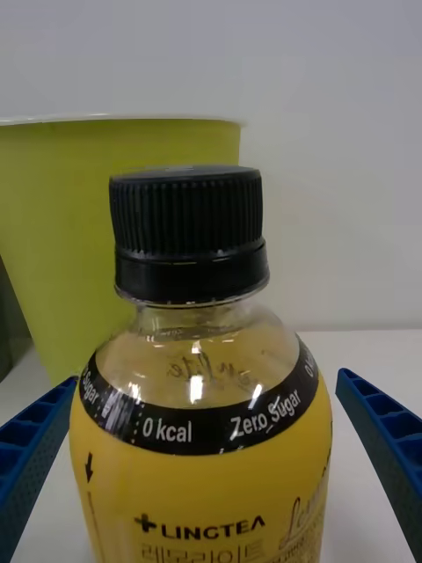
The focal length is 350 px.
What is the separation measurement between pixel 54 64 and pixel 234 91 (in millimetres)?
173

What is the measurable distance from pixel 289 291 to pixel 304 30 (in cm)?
26.1

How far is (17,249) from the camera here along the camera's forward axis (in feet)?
0.699

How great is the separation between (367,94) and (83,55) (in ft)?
0.890

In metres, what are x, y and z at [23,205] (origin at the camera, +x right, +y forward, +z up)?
(-0.105, 0.192, 0.043)

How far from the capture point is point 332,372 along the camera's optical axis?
0.341m

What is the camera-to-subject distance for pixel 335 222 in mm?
377

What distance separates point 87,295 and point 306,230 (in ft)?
0.842

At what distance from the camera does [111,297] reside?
216 millimetres

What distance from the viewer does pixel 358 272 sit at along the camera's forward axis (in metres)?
0.399

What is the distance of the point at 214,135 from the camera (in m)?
0.204

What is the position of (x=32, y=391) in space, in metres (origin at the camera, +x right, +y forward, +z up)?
(-0.172, 0.333, -0.106)

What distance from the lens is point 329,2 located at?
300mm

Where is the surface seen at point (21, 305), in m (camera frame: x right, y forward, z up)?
(-0.140, 0.255, -0.017)

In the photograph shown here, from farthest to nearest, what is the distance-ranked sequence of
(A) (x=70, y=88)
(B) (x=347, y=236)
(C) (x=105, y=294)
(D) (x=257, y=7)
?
(B) (x=347, y=236), (A) (x=70, y=88), (D) (x=257, y=7), (C) (x=105, y=294)

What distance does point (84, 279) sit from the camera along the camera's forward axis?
0.690 ft

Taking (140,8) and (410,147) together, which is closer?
(140,8)

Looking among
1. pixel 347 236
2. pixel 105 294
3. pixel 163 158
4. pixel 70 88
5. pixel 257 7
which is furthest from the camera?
pixel 347 236

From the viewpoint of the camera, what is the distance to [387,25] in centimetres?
30.5

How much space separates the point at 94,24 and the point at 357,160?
28.2 cm

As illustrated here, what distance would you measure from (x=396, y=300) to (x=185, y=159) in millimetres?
334

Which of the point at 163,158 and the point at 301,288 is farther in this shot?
the point at 301,288

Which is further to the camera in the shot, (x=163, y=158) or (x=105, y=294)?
(x=105, y=294)
